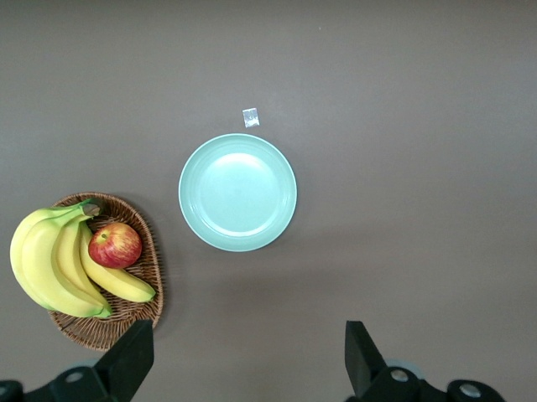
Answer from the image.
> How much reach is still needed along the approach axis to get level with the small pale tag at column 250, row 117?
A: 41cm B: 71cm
A
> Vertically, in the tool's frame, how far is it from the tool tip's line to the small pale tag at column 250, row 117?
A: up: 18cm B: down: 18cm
A
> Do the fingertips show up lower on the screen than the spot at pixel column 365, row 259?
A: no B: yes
B
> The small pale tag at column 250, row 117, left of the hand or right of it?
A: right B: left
B
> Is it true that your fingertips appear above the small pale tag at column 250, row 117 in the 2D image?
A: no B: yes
A
